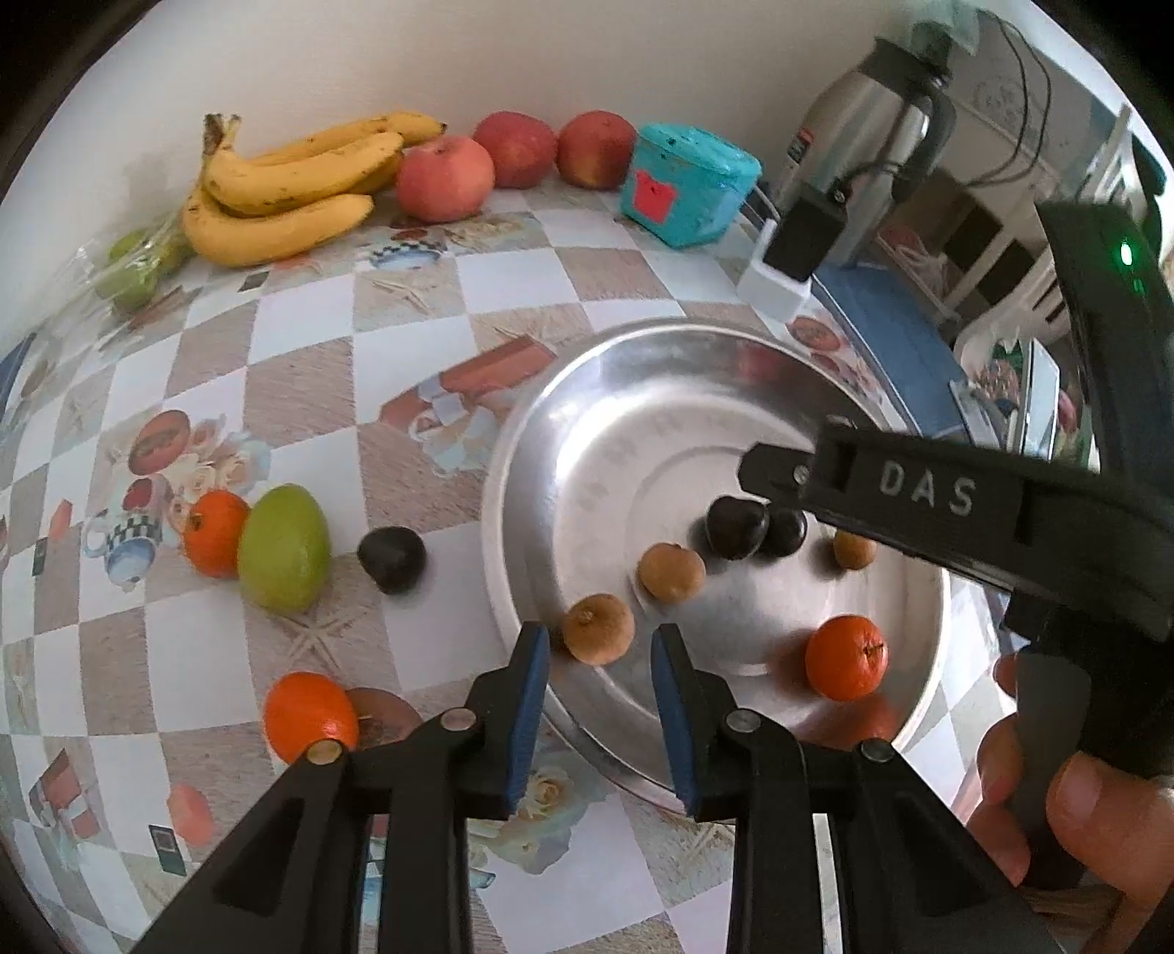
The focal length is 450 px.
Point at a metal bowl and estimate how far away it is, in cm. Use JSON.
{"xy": [529, 439], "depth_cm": 17.3}
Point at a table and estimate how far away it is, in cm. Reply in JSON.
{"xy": [412, 456], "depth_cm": 18.9}
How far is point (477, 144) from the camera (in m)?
0.230
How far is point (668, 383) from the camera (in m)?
0.225
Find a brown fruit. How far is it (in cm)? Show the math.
Location: (672, 571)
Edges: (637, 564), (701, 588)
Size in pixels = √((701 − 637)² + (588 − 564)²) = 68 px
Actual size ≈ 2.7 cm
Distance from the camera = focal length × actual size ÷ size in pixels = 450 × 2.7 ÷ 68 = 17.9 cm
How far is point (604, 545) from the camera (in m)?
0.191
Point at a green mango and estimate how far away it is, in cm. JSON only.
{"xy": [282, 549], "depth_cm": 13.2}
